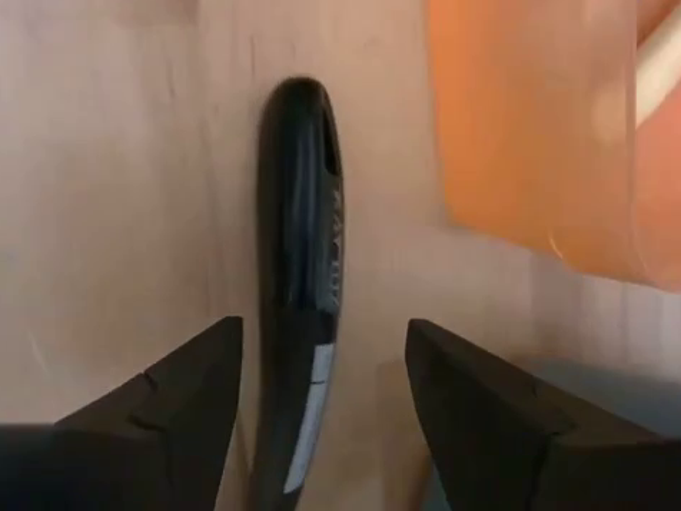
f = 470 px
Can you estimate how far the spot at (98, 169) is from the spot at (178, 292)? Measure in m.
0.039

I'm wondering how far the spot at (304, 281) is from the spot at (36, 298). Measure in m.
0.070

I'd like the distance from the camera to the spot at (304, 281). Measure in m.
0.115

